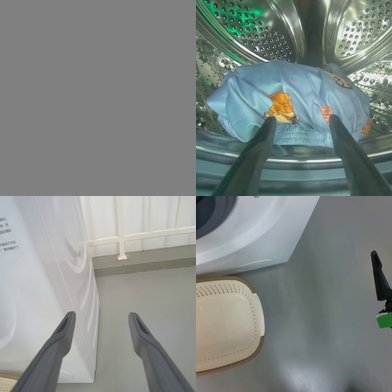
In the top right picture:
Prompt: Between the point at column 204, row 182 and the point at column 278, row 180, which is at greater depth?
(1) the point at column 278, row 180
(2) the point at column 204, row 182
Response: (1)

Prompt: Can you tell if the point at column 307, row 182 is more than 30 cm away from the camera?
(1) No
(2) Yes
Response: (1)

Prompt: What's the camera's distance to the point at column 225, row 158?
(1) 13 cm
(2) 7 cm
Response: (1)

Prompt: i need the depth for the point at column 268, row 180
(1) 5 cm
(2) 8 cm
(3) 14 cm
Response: (3)

